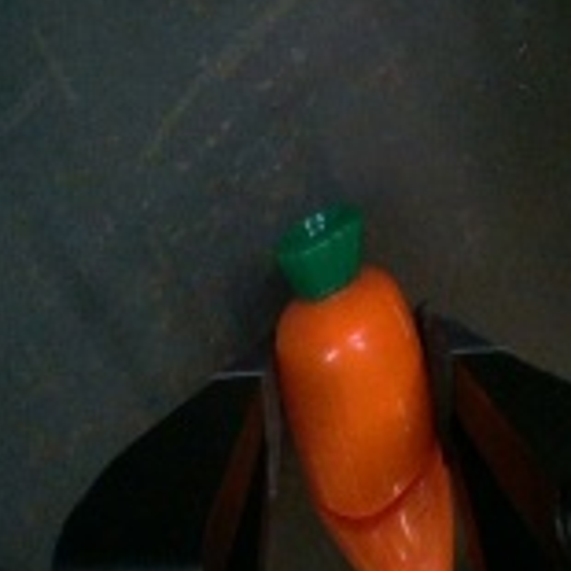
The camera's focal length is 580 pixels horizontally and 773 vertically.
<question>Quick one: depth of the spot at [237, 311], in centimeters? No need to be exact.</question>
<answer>About 17 centimeters</answer>
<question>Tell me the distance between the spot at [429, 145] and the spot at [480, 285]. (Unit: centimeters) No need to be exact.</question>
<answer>About 4 centimeters</answer>
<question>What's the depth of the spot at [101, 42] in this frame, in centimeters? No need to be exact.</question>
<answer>About 16 centimeters</answer>
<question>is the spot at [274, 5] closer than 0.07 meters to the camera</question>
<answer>No</answer>
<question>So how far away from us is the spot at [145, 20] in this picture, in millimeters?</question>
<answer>About 157 millimeters</answer>
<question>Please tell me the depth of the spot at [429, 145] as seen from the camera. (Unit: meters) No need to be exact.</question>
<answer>About 0.17 meters</answer>
